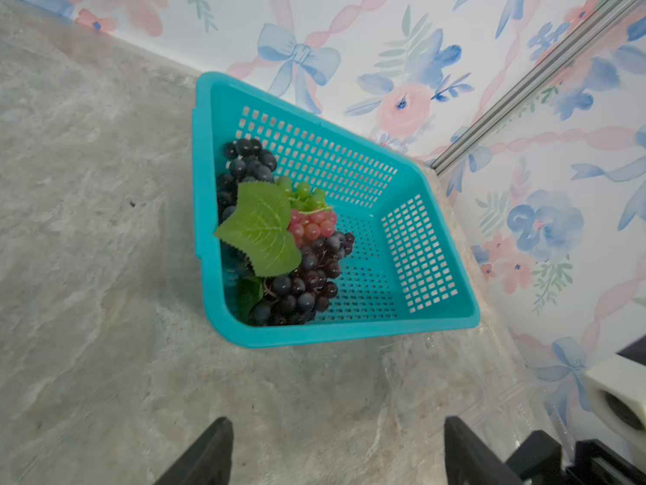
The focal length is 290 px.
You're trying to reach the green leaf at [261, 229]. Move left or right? left
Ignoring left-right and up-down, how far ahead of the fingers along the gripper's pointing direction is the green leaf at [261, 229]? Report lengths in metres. 0.159
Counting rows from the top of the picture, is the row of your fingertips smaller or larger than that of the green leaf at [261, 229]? larger
